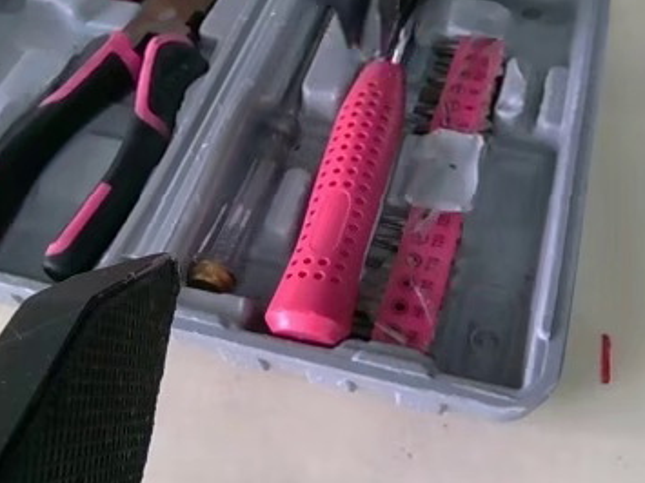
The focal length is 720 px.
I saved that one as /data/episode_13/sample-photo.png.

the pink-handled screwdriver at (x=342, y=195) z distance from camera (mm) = 218
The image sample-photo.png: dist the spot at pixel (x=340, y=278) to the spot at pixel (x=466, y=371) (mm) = 44
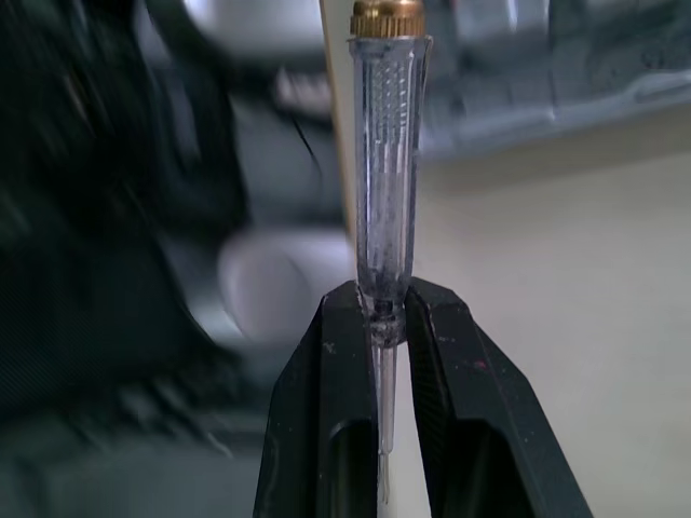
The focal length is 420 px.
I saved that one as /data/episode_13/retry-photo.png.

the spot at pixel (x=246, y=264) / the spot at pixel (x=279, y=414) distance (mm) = 274
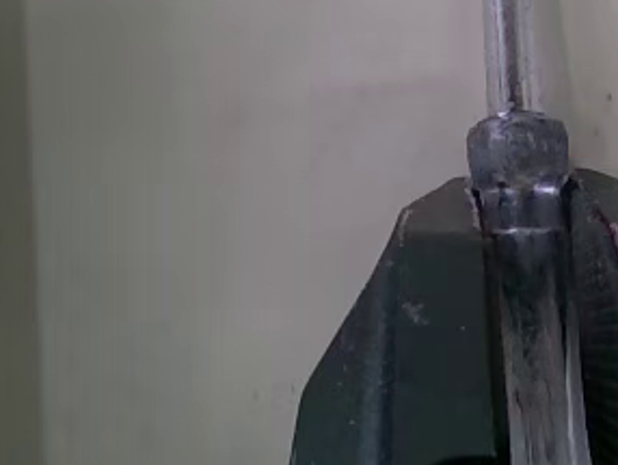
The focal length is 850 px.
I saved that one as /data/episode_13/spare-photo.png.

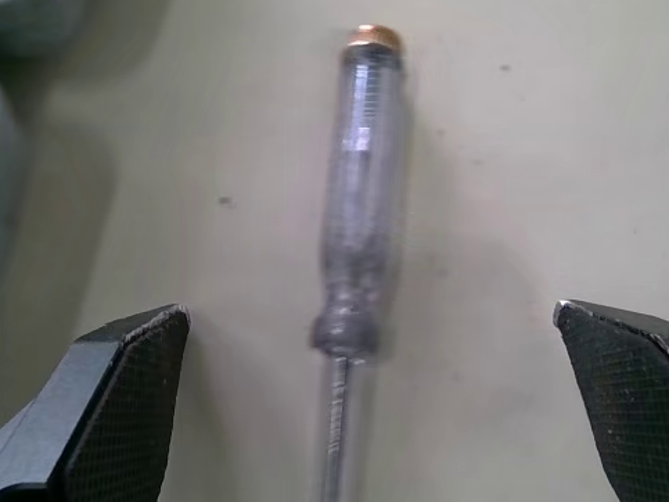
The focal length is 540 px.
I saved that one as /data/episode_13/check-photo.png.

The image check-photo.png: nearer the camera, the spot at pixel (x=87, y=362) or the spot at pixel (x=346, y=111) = spot at pixel (x=87, y=362)
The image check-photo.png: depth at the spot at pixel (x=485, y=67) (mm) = 129
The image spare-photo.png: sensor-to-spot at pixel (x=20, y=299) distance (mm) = 113
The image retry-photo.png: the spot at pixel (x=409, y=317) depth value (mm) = 88
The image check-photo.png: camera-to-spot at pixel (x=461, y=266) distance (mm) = 112
